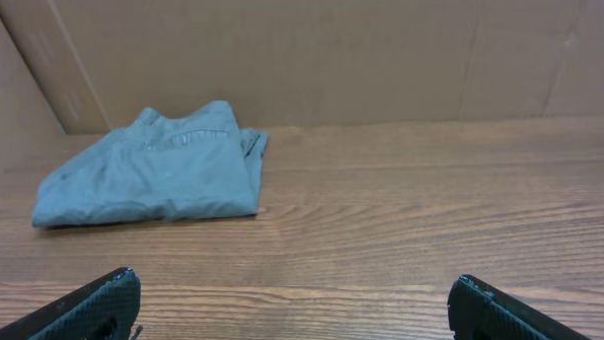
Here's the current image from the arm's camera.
(1) distance from camera to the brown cardboard wall at (306, 49) in mm? Spell it out.
Solution: five hundred thirty-five millimetres
(2) What distance separates the point at (323, 186) from the camera in mm? Spell it out.
Solution: four hundred thirty-eight millimetres
(3) Which one is deeper in the image, the point at (50, 228) or the point at (387, 329)?
Solution: the point at (50, 228)
(4) Tell which is farther away: the point at (12, 69) or the point at (486, 258).
Solution: the point at (12, 69)
(5) Tell me how far into the scene the point at (64, 70) sits, measured from the camera. In mm, please. Spell it out.
Solution: five hundred eighty-three millimetres
(6) How far does the camera sit from the point at (8, 37) in mm? Spell it out.
Solution: five hundred fifty-four millimetres
